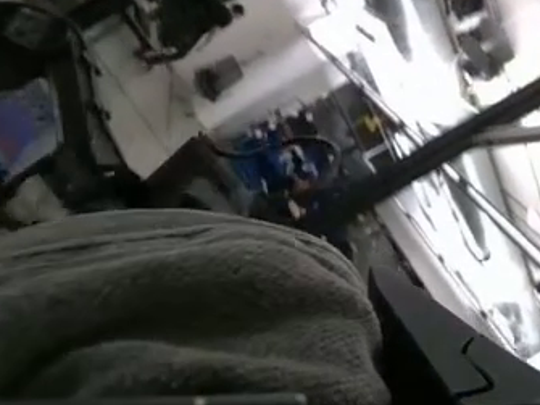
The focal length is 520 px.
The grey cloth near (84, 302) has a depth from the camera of 0.3 ft.
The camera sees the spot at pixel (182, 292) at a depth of 0.3 ft.
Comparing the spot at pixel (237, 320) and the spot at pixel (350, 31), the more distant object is the spot at pixel (350, 31).
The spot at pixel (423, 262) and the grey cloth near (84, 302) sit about 17.5 ft from each other.
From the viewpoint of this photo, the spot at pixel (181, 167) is 1.4 ft away.
